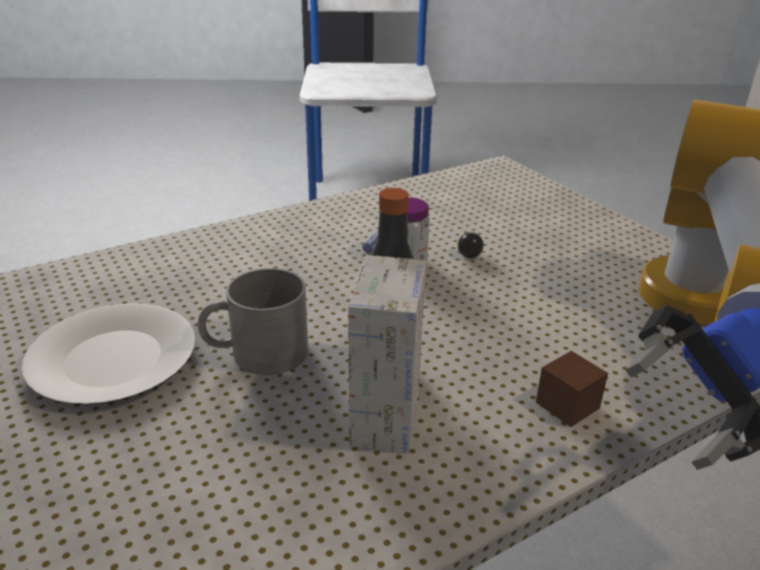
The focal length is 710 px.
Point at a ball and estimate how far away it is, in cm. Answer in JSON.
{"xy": [470, 245], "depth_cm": 105.2}
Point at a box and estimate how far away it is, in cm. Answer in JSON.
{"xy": [385, 351], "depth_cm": 66.5}
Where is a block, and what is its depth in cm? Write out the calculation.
Pixel: (571, 388)
Opposite edges: (541, 370), (600, 406)
Span in the image = sqrt((600 - 541)^2 + (406 - 370)^2) = 69 px
Physical span ≈ 7.9 cm
Distance = focal length * physical span / span in the image = 710 * 7.9 / 69 = 81.3 cm
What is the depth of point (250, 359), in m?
0.82
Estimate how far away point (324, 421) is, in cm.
76.8
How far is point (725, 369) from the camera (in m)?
0.62
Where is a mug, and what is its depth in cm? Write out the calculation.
Pixel: (263, 330)
Opposite edges: (197, 324), (306, 319)
Span in the image = sqrt((306 - 197)^2 + (324 - 319)^2) = 109 px
Physical span ≈ 12.5 cm
Distance = focal length * physical span / span in the image = 710 * 12.5 / 109 = 81.4 cm
